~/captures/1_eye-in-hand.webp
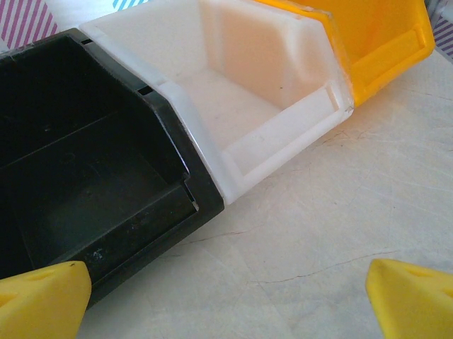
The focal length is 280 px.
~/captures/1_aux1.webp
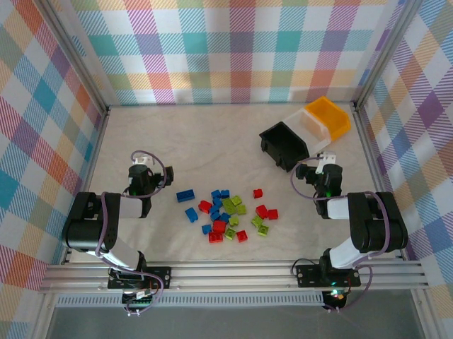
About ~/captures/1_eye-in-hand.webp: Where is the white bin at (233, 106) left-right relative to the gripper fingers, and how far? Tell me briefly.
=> Roughly 0.8 cm right.
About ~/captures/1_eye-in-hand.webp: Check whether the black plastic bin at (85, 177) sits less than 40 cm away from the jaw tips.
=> yes
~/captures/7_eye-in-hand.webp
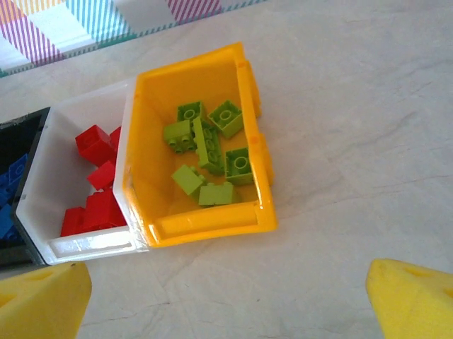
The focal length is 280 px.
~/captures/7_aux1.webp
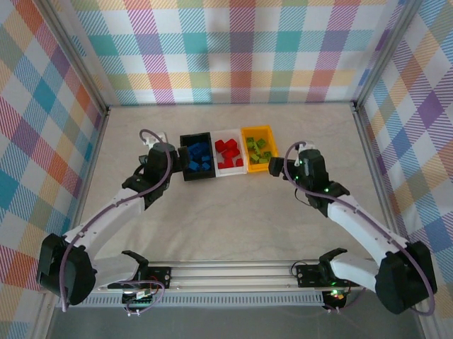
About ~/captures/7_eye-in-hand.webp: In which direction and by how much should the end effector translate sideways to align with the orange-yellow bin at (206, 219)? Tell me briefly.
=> 1.7 cm left, roughly.
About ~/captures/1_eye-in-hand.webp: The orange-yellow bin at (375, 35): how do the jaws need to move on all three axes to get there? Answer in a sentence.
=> It needs 14.7 cm right, 7.2 cm up and 23.5 cm forward.
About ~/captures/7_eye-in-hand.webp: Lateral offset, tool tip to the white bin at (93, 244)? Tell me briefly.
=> Roughly 12.9 cm left.
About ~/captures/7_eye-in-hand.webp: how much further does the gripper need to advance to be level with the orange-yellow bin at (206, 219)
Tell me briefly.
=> About 12.7 cm.
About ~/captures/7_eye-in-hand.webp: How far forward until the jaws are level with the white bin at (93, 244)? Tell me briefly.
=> 14.1 cm more.
